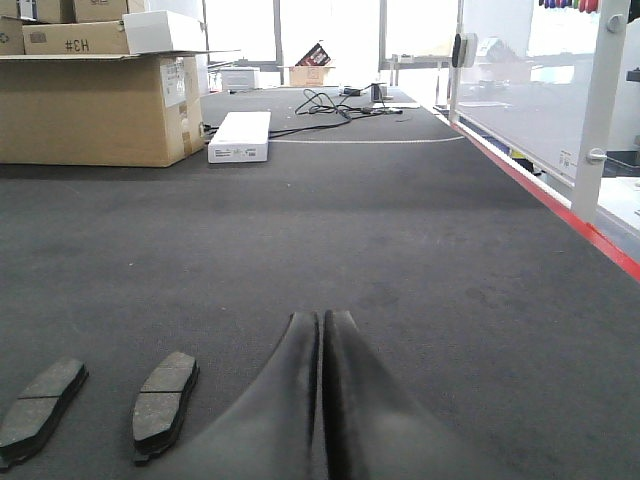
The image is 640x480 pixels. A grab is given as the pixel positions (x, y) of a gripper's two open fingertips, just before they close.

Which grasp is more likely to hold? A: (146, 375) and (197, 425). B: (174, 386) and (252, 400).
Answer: A

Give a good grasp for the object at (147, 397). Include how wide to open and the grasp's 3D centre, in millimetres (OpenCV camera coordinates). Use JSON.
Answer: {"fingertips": [[127, 402], [201, 401]], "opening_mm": 58, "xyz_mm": [-120, 139, 390]}

